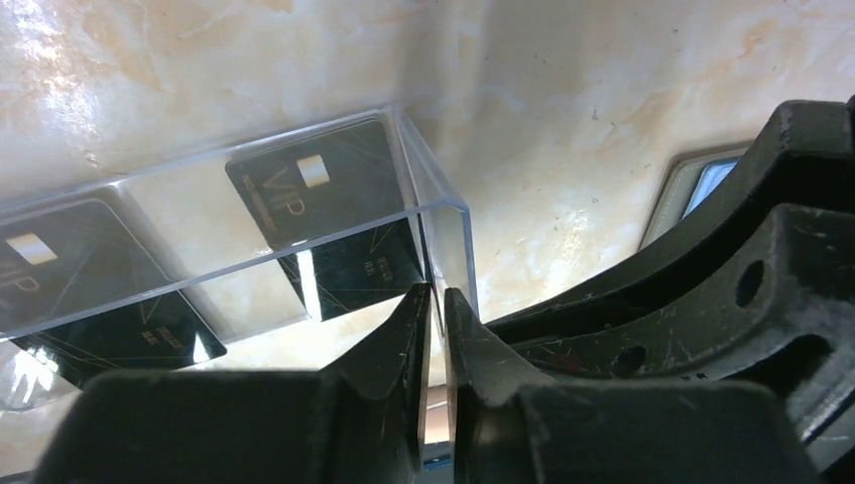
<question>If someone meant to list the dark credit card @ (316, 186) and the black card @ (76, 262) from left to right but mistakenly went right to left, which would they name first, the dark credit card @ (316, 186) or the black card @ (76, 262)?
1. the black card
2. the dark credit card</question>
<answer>2. the dark credit card</answer>
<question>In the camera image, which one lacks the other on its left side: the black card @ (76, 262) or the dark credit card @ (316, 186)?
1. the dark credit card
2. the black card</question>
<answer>2. the black card</answer>
